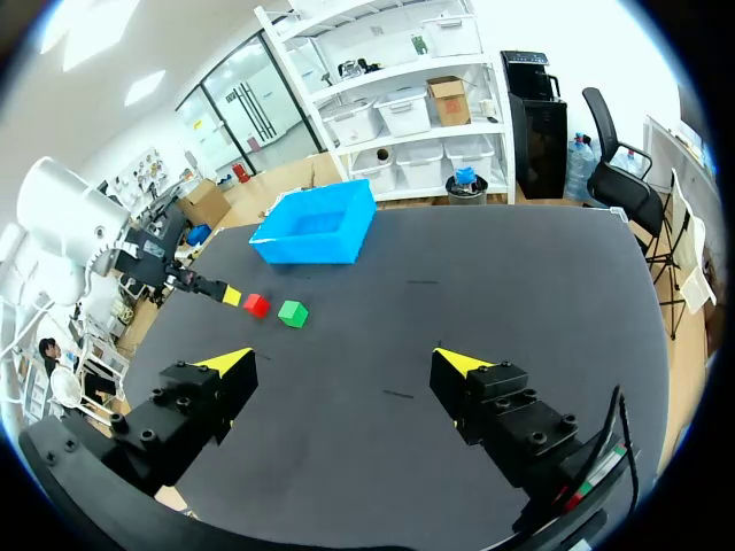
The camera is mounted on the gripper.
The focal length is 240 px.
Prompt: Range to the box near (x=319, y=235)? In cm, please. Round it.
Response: 39

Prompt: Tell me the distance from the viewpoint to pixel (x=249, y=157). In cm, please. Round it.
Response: 387

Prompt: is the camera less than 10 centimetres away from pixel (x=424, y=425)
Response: No

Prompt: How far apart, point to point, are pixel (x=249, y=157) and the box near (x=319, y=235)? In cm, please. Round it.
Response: 441

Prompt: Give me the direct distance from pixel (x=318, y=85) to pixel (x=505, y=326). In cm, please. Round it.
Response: 354

